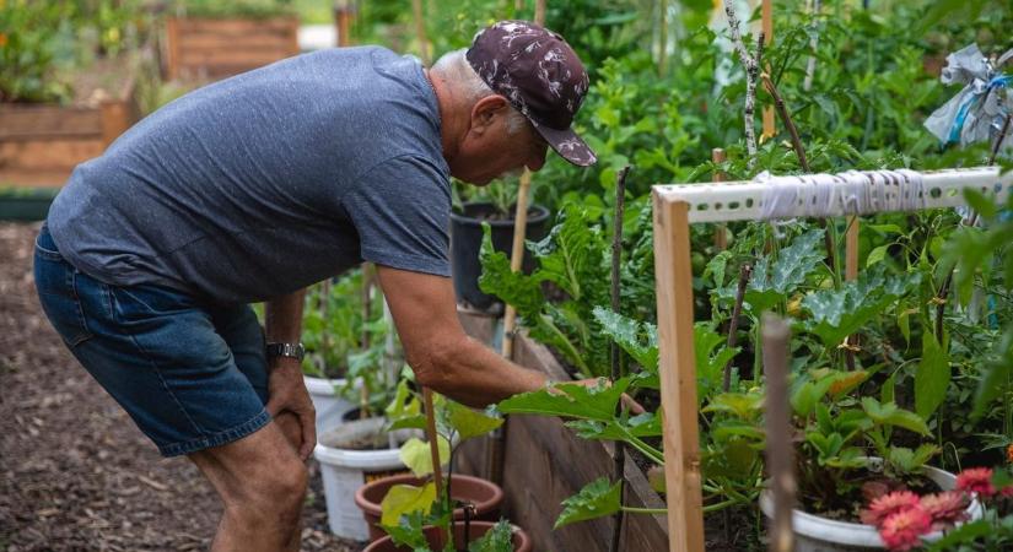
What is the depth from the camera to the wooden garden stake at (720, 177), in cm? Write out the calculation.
Edge pixels: (718, 147), (720, 250)
Real span across the line of sight ~ 24.3 cm
Span in pixels = sqrt((720 - 718)**2 + (250 - 147)**2) = 103 px
Focal length ~ 1210 px
Depth = focal length * real span / span in pixels = 1210 * 24.3 / 103 = 285.5 cm
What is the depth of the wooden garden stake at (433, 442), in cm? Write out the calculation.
Edge pixels: (425, 386), (440, 497)
Real span across the line of sight ~ 26.6 cm
Span in pixels = sqrt((440 - 425)**2 + (497 - 386)**2) = 112 px
Depth = focal length * real span / span in pixels = 1210 * 26.6 / 112 = 287.4 cm
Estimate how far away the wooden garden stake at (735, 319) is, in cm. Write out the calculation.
Edge pixels: (746, 263), (723, 389)
Real span across the line of sight ~ 21.7 cm
Span in pixels = sqrt((746 - 723)**2 + (389 - 263)**2) = 128 px
Depth = focal length * real span / span in pixels = 1210 * 21.7 / 128 = 205.1 cm
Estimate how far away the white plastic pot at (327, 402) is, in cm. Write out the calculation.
Edge pixels: (306, 376), (319, 436)
Real span across the line of sight ~ 20.8 cm
Span in pixels = sqrt((319 - 306)**2 + (436 - 376)**2) = 61 px
Depth = focal length * real span / span in pixels = 1210 * 20.8 / 61 = 412.6 cm
